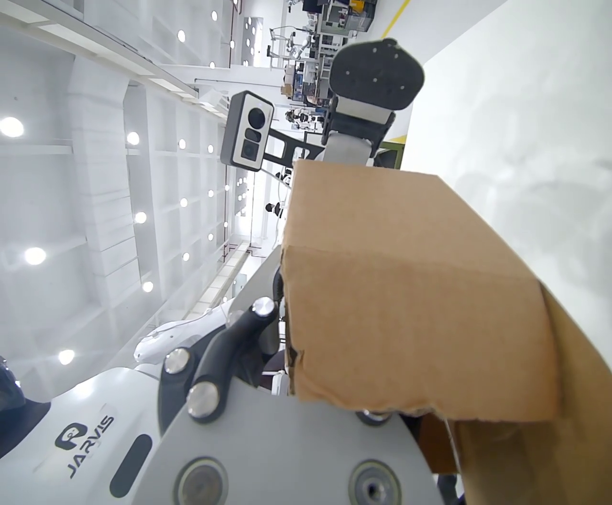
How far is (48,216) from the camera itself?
3.364m

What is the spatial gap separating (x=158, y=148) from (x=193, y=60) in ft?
8.612

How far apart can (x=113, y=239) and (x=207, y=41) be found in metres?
5.753

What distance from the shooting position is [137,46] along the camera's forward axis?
402.2 cm

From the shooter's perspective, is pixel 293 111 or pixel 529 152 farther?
pixel 293 111

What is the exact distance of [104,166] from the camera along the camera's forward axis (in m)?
4.005

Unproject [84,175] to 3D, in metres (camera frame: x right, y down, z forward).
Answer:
(-3.608, -1.147, 3.724)

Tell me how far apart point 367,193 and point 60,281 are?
209.89 inches

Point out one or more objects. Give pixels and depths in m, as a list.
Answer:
- carton [406,306]: 0.059 m

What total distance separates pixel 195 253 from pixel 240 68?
503.9 cm

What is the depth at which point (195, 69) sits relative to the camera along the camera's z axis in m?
5.311

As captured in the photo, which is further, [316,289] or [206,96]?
[206,96]

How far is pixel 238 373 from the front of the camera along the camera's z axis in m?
0.068

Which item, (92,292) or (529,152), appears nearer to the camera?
(529,152)

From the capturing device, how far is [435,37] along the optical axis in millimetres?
1416

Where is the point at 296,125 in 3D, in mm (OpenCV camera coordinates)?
(-3, -3180, 6079)

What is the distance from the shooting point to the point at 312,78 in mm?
4894

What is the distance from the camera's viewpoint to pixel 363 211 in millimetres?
82
